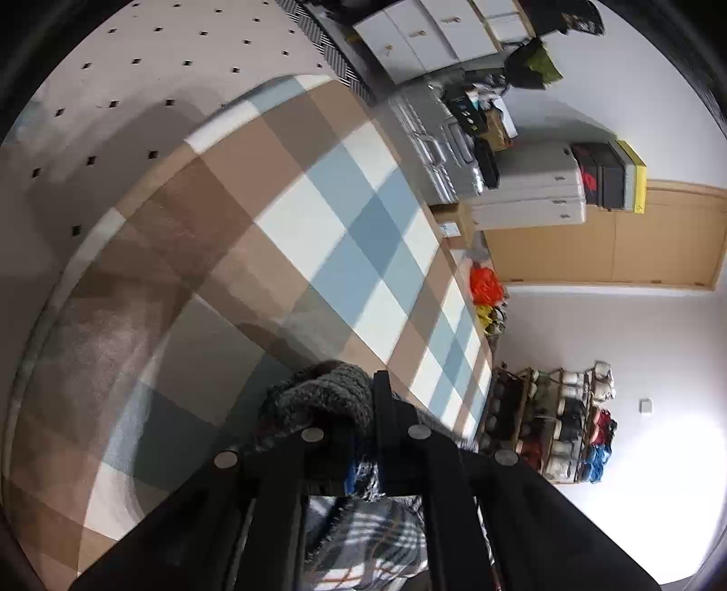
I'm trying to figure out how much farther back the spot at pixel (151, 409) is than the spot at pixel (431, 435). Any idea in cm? 4.5 cm
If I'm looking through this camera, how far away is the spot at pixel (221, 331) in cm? 16.2 cm
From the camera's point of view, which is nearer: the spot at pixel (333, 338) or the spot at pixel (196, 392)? the spot at pixel (196, 392)
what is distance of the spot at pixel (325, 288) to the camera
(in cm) 22.7 cm
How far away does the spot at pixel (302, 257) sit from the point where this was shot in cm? 20.9 cm
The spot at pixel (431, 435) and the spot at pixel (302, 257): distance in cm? 16.6 cm
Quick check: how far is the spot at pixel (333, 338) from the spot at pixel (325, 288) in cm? 4.2 cm
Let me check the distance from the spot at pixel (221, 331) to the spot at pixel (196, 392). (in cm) 4.3 cm
